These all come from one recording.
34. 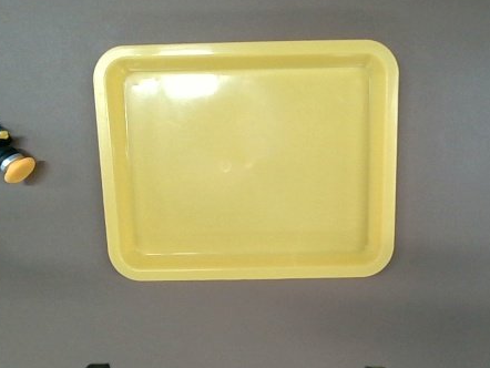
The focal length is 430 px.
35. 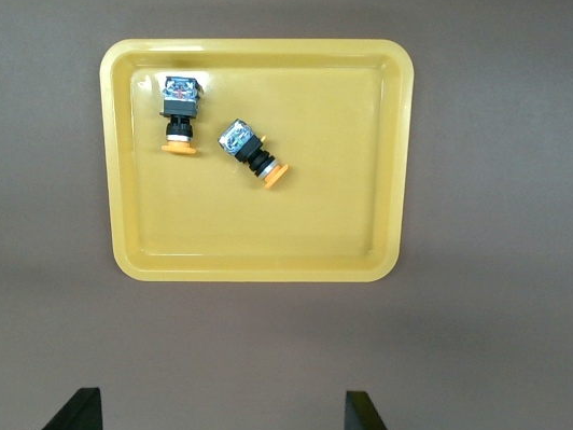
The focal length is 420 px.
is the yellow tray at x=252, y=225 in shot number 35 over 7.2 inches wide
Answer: yes
